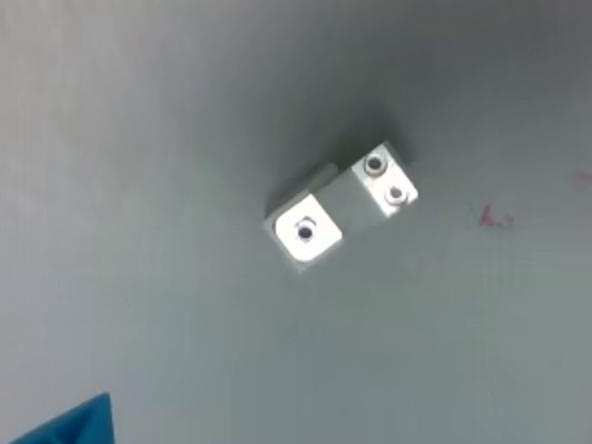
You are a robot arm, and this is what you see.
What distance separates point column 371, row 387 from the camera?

17.9 in

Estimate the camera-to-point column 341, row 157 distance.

17.0 in

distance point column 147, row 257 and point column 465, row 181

4.6 in

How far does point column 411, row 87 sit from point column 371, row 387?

4.4 in

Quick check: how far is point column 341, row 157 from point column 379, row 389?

3.5 in

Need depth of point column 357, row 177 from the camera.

15.9 in

